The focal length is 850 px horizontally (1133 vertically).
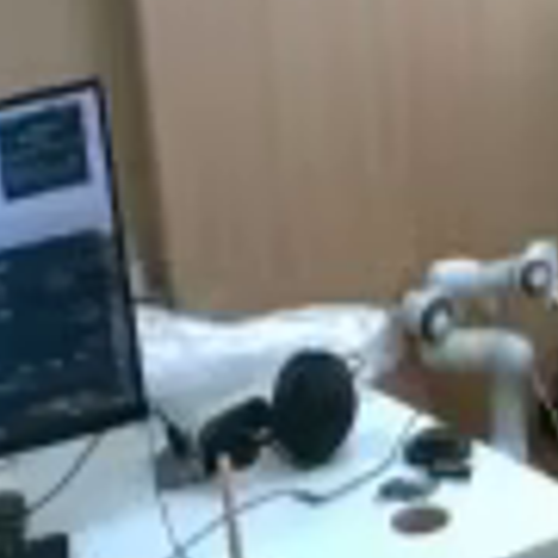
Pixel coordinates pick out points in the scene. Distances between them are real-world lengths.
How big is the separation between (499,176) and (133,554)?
2422 millimetres

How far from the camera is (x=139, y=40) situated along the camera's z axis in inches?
101.54

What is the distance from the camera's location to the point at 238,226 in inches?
104.63

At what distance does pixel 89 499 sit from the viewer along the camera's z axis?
109.9 cm

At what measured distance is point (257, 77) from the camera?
2.658 m

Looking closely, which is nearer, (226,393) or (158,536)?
(158,536)

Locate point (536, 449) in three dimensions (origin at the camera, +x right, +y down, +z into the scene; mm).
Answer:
(913, 461, 3200)

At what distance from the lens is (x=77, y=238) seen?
3.367ft

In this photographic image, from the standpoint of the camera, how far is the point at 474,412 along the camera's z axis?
3054 mm

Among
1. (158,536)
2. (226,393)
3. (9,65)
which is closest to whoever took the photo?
(158,536)

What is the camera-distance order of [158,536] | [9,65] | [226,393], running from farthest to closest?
[9,65] > [226,393] > [158,536]

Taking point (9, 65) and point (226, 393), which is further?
point (9, 65)

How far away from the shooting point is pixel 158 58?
2547 mm

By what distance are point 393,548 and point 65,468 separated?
1.818ft

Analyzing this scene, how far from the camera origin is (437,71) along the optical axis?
299.1cm

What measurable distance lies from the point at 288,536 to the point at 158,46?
1.830 m

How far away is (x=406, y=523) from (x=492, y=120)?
235.4 cm

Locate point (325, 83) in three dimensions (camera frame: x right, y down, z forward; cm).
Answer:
(14.2, -47.0, 274.5)

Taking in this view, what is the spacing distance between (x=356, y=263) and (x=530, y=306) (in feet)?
2.453

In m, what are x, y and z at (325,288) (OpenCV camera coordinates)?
(0.142, 0.022, 2.775)

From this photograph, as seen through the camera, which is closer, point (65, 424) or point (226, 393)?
point (65, 424)

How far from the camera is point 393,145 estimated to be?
2.850m

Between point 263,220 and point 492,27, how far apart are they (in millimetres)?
1021
